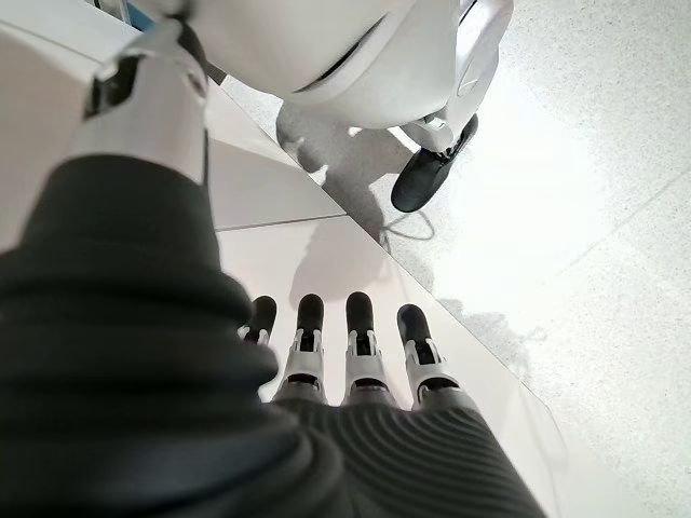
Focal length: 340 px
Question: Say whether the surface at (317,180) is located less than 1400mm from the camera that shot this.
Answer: Yes.

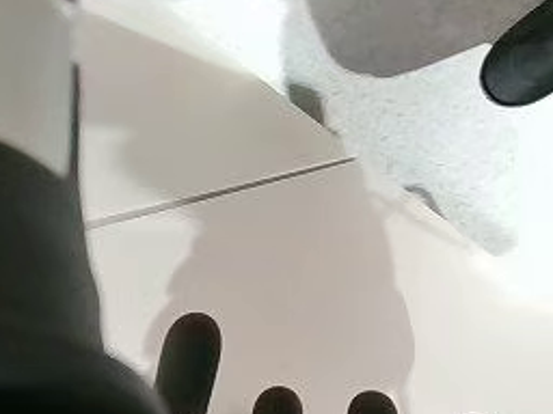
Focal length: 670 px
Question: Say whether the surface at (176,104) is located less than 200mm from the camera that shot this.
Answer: No.

